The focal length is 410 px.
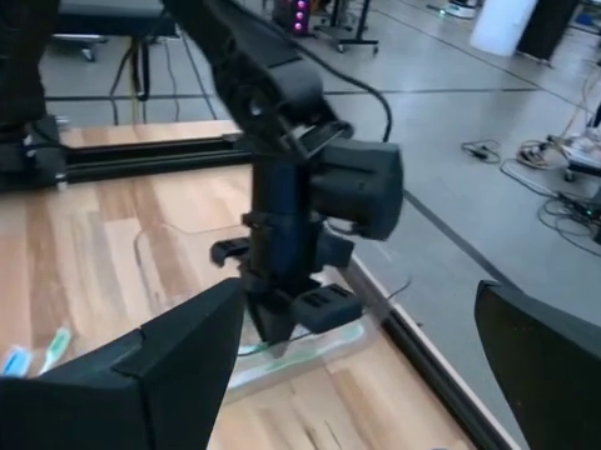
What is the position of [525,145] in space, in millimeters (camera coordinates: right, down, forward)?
(1912, -676, 3338)

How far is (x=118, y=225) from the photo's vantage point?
1.873 feet

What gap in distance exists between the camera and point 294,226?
35.4 cm

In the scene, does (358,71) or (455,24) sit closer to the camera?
(358,71)

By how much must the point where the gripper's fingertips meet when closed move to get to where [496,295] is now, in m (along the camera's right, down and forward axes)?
(0.029, -0.002, -0.016)

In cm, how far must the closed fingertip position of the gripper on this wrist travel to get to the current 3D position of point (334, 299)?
23.6

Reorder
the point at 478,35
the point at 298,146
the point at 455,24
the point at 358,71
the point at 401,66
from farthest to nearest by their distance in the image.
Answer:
1. the point at 455,24
2. the point at 478,35
3. the point at 401,66
4. the point at 358,71
5. the point at 298,146

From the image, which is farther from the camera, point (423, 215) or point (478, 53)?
point (478, 53)

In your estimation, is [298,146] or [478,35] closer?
[298,146]

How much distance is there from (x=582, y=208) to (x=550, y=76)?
128.37 inches

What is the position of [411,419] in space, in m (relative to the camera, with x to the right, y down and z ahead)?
(0.115, 0.201, 0.411)

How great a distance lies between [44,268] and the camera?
49.2 cm

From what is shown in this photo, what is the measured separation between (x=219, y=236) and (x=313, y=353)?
0.733 ft

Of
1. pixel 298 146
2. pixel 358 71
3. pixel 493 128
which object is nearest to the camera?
pixel 298 146

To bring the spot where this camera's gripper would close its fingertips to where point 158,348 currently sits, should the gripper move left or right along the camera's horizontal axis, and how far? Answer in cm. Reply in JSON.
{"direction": "left", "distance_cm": 4.0}

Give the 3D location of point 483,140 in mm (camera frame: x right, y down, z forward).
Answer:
(1550, -713, 3340)

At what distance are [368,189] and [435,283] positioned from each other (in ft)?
5.604

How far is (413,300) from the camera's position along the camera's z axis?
176.8cm

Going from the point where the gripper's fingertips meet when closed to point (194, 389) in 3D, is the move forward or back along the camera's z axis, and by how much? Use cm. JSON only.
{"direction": "back", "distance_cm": 3.2}

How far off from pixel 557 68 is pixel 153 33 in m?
6.003

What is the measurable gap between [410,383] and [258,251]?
0.234 m

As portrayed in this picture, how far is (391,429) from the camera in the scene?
0.399 metres

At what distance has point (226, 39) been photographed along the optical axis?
310 mm

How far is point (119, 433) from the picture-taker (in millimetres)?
54

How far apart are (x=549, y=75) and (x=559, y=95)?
1.817 feet

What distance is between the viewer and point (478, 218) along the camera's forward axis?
239.1cm

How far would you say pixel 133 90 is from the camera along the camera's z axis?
149.3 centimetres
